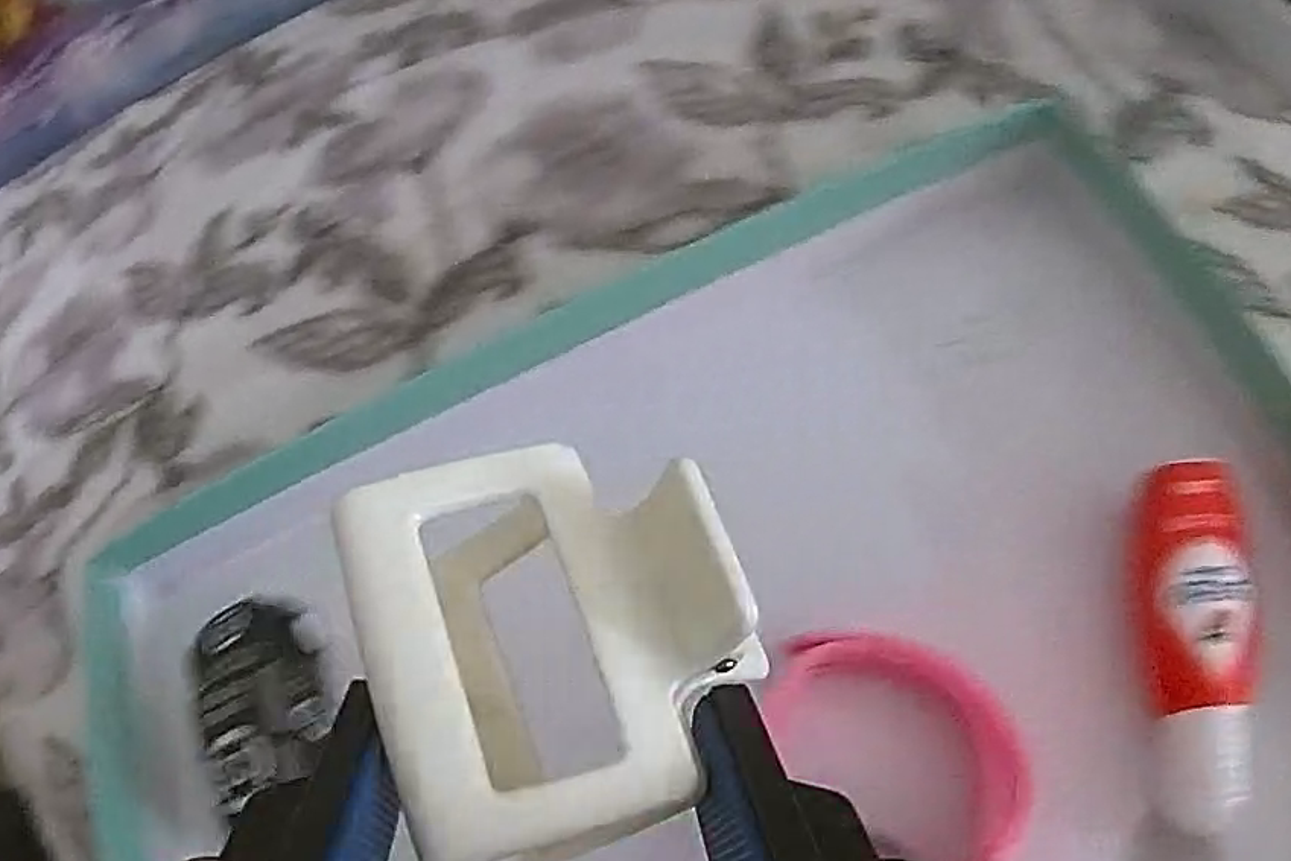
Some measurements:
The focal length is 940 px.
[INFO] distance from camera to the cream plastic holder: 113 millimeters
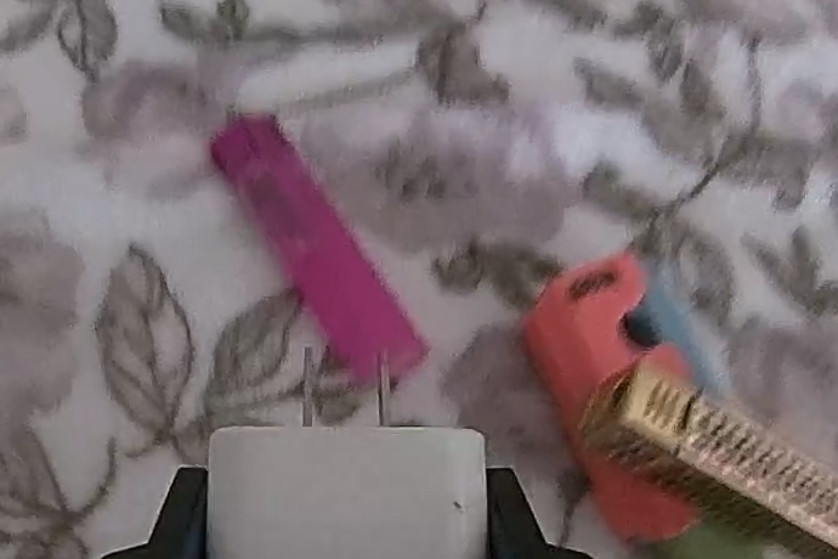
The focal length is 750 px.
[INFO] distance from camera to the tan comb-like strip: 142 millimeters
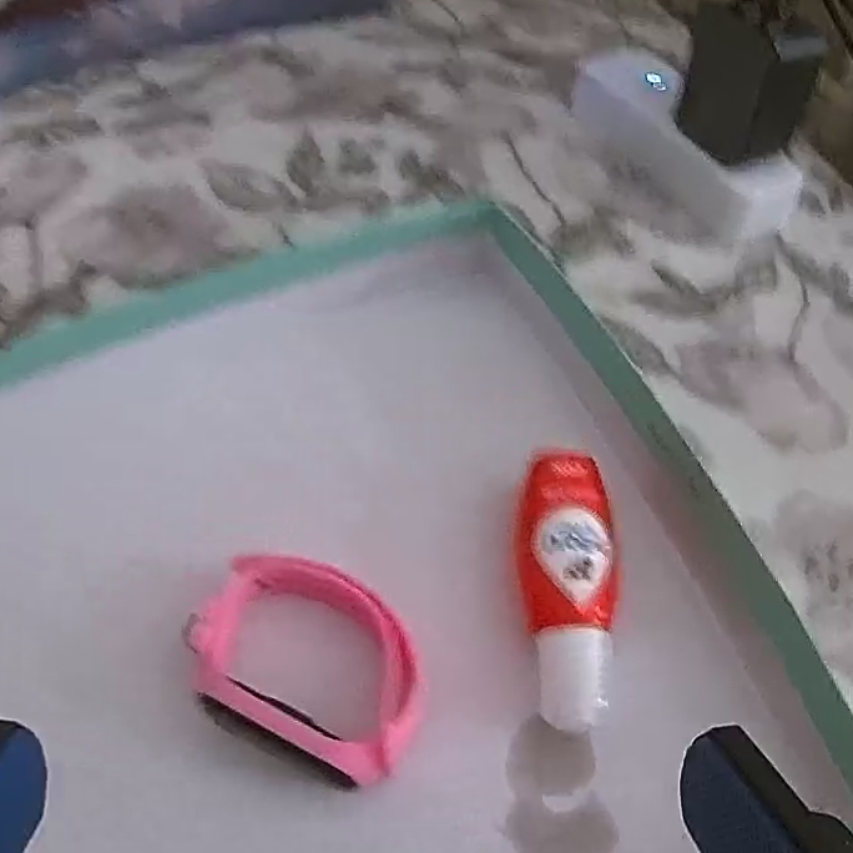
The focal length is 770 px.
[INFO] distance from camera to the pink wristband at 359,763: 171 millimeters
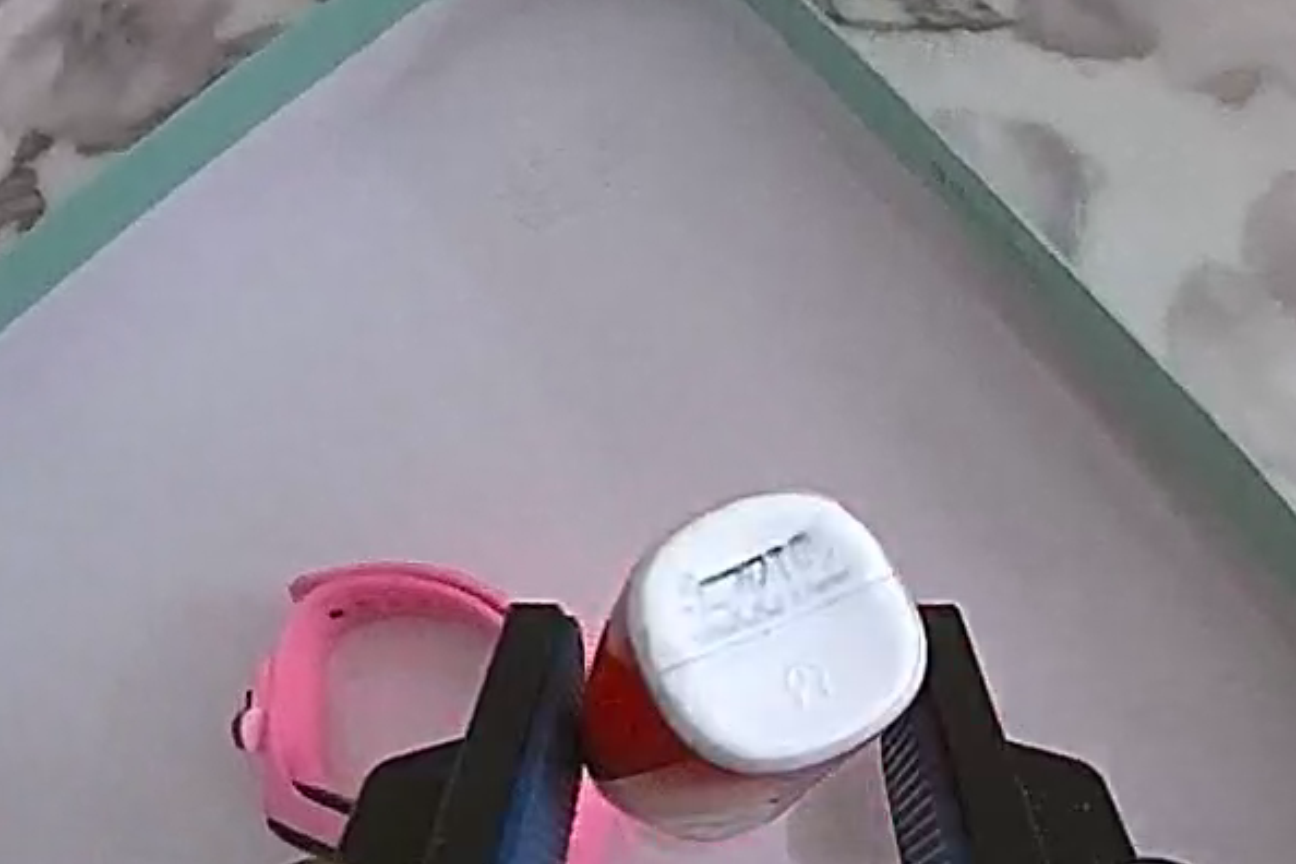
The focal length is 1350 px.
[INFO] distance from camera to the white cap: 92 millimeters
